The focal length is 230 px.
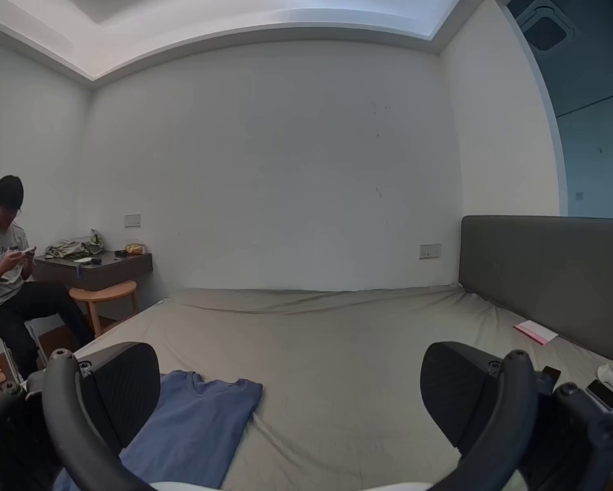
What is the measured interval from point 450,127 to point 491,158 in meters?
0.442

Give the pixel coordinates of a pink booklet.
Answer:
(535, 331)

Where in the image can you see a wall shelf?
(98, 268)

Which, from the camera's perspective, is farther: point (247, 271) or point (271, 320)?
point (247, 271)

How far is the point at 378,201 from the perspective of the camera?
4.723 ft

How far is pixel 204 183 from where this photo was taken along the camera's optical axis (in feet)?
4.662

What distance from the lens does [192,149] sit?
1391mm

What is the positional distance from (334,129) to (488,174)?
1047mm

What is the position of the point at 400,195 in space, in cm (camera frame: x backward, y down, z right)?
(-143.4, -32.2, 62.5)

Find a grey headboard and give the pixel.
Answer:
[561, 268]

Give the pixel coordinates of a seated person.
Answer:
(4,268)

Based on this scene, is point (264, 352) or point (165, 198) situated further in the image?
point (165, 198)

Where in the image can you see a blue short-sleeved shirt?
(195,430)

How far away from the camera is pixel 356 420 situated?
477 millimetres

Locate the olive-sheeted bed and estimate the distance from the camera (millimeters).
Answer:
[344, 341], 886 millimeters

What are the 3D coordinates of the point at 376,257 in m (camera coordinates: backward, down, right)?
(-1.483, 0.079, 0.457)

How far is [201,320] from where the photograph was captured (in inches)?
40.15

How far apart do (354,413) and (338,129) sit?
148.3 cm

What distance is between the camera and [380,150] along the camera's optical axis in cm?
139.9

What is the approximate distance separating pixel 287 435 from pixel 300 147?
4.747 feet

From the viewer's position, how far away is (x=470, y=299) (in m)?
1.176

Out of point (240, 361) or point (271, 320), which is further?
point (271, 320)

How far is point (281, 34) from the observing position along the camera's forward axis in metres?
1.217
